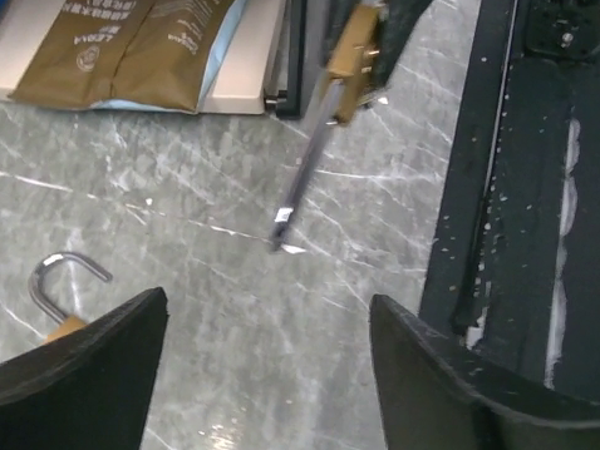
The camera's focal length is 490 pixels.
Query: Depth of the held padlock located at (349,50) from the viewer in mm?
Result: approx. 147 millimetres
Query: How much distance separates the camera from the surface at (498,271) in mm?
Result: approx. 411 millimetres
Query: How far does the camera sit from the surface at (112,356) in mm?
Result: approx. 104 millimetres
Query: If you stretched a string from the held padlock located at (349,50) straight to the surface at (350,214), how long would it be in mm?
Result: approx. 296 millimetres
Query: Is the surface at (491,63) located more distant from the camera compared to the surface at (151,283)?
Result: yes
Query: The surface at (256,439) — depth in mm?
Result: approx. 362 millimetres
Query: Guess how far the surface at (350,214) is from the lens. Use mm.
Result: approx. 438 millimetres
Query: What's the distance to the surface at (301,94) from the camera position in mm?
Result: approx. 478 millimetres
